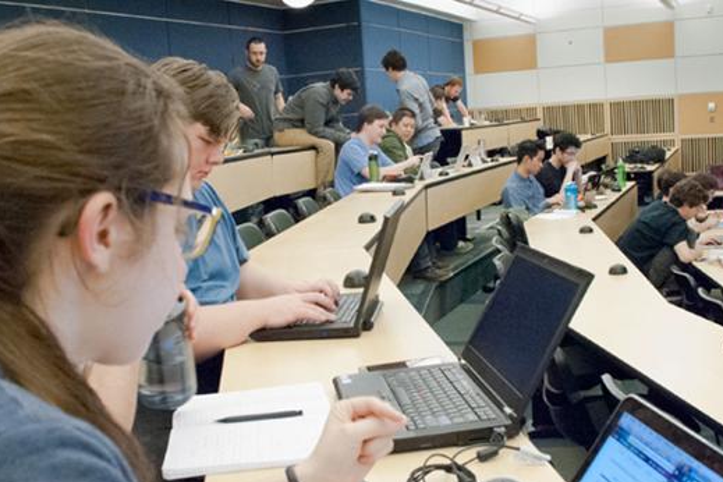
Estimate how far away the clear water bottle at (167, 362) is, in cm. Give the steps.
Edges: (180, 299), (166, 410)
True span ~ 20.6 cm
Apparent span = sqrt((180 - 166)**2 + (410 - 299)**2) = 112 px
Focal length ~ 890 px
Distance from the camera = focal length * true span / apparent span = 890 * 20.6 / 112 = 163.7 cm
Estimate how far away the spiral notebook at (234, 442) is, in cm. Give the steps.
Edges: (168, 439), (325, 421)
True span ~ 25.4 cm
Apparent span = sqrt((325 - 168)**2 + (439 - 421)**2) = 158 px
Distance from the camera = focal length * true span / apparent span = 890 * 25.4 / 158 = 143.1 cm
